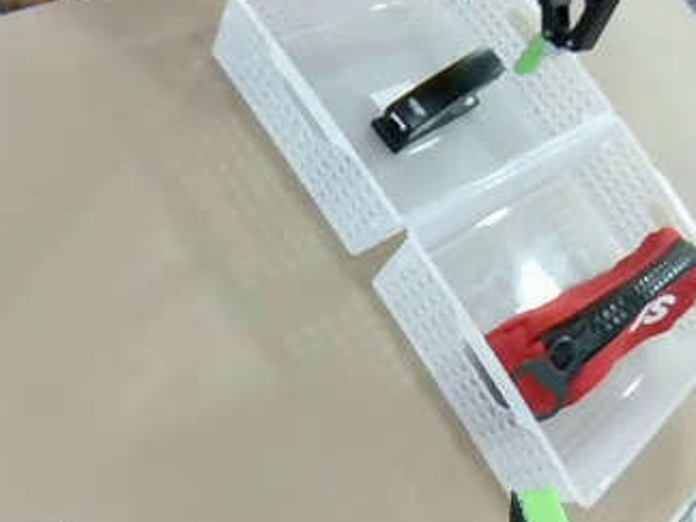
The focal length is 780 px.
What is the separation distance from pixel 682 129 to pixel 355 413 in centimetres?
58.2

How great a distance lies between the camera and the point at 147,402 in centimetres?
44.3

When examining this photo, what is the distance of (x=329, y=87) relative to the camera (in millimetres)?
617

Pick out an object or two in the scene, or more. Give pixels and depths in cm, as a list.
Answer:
- red pouch (598, 325): 50.8 cm
- stapler (441, 97): 60.8 cm

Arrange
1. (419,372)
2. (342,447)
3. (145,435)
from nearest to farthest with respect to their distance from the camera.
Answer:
1. (145,435)
2. (342,447)
3. (419,372)

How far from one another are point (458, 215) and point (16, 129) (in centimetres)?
31.4

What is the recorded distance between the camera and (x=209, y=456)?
44.6 cm

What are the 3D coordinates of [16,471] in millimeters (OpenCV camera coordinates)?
(-181, 116, 390)

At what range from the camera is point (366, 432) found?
19.76 inches

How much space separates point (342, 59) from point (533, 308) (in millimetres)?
256

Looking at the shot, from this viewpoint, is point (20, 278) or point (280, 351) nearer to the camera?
point (20, 278)

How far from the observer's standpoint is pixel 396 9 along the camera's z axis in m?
0.697

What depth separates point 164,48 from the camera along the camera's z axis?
1.844 ft

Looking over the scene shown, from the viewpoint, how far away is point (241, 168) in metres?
0.546

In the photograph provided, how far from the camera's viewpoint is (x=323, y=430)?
0.489 meters

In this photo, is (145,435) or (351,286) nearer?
(145,435)

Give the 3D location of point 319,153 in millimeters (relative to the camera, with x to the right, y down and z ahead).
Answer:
(-19, -73, 529)

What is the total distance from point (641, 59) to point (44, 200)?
717 mm
